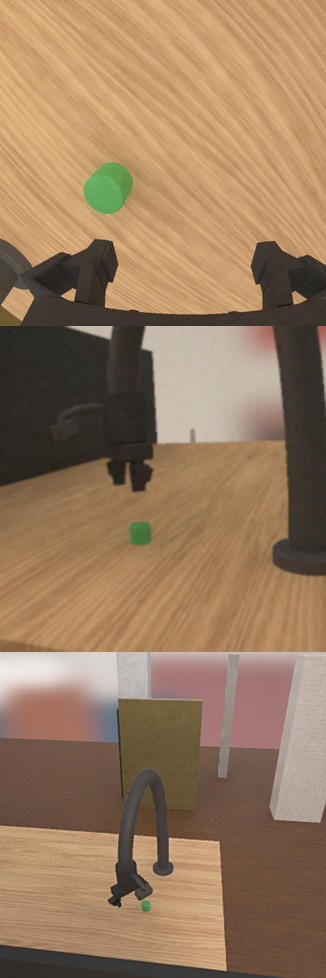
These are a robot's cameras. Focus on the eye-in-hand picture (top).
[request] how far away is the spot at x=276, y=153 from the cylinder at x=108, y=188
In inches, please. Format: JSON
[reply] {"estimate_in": 5.2}
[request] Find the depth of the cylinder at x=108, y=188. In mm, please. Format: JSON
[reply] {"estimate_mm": 159}
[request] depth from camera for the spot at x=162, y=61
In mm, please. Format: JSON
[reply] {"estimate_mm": 149}
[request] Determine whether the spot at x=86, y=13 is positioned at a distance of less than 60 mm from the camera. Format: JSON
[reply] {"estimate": false}
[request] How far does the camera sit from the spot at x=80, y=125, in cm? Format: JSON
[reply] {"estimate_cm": 17.4}
